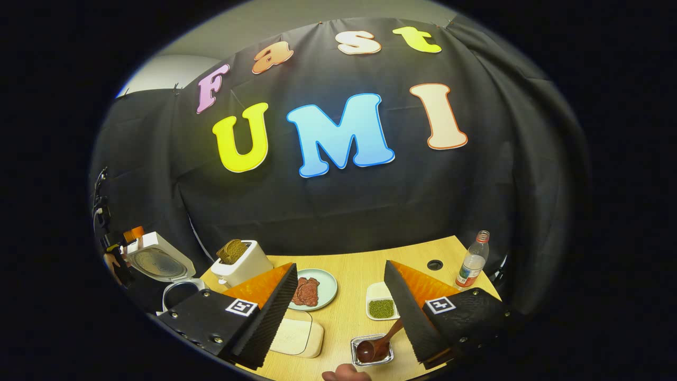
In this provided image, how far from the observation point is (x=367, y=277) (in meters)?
0.471

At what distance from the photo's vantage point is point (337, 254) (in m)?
0.672

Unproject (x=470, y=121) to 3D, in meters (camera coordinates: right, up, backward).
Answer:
(0.500, 0.310, -0.439)

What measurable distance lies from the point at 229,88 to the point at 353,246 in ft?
3.375

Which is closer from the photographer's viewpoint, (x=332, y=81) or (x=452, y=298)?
(x=452, y=298)

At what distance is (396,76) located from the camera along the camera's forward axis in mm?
459

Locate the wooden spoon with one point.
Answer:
[373, 346]

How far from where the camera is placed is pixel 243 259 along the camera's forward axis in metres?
0.427

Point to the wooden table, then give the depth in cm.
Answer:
[349, 317], 33.2 cm

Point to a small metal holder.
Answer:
(355, 360)

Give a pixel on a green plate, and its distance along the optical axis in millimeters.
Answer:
[329, 288], 439 millimeters

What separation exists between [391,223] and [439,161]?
311mm

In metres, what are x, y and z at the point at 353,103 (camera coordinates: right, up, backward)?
(0.049, 0.355, -0.513)

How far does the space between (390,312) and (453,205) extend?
483 mm

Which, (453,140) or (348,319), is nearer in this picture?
(348,319)

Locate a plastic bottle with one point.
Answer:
(473, 259)

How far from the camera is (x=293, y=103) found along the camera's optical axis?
53.9 cm

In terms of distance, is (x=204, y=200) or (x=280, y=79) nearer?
(x=280, y=79)

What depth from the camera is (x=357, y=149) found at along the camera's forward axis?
1.816 feet

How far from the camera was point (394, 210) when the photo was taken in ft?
1.928

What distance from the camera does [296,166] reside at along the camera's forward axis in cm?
59.8

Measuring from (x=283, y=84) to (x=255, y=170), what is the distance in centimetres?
41.9

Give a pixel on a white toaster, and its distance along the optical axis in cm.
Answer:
(240, 263), 41.2 cm
